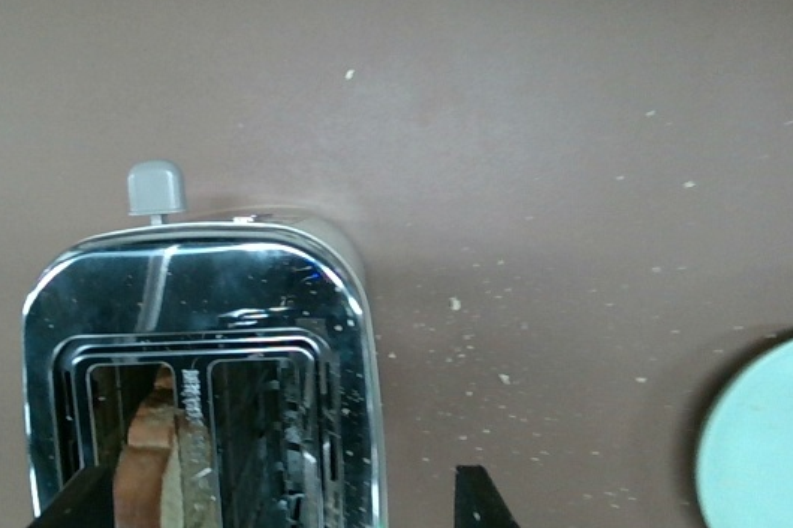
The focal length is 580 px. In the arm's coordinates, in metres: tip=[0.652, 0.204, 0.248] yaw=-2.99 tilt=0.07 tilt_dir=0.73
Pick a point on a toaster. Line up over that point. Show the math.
Toaster: at (196, 286)
Where the gripper would land: (307, 388)
Offset right in the picture: about -0.044 m
Offset up in the picture: about 0.044 m
Picture right, in the arm's axes = (cos(yaw), sin(yaw)) = (cos(-2.99), sin(-2.99)) = (-0.989, -0.151)
Picture up, in the arm's axes = (-sin(yaw), cos(yaw)) = (0.151, -0.989)
Move = offset right * picture right + offset up * picture up = -0.044 * (-0.989, -0.151) + 0.044 * (0.151, -0.989) = (0.050, -0.037) m
New position = tip + move = (0.652, 0.204) + (0.050, -0.037) = (0.702, 0.167) m
Length of the move = sqrt(0.050^2 + (-0.037)^2) = 0.062 m
Lined up to begin with (within 0.02 m)? 0.062 >= 0.02, so no
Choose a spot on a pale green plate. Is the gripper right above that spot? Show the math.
Pale green plate: at (754, 477)
Where the gripper would land: (307, 388)
Offset right in the picture: about 0.303 m
Offset up in the picture: about -0.131 m
Picture right, in the arm's axes = (cos(yaw), sin(yaw)) = (cos(-2.99), sin(-2.99)) = (-0.989, -0.151)
Picture up, in the arm's axes = (-sin(yaw), cos(yaw)) = (0.151, -0.989)
Move = offset right * picture right + offset up * picture up = 0.303 * (-0.989, -0.151) + (-0.131) * (0.151, -0.989) = (-0.319, 0.084) m
New position = tip + move = (0.652, 0.204) + (-0.319, 0.084) = (0.333, 0.288) m
Length of the move = sqrt((-0.319)^2 + 0.084^2) = 0.330 m
Lined up (within 0.02 m)? 0.330 >= 0.02, so no
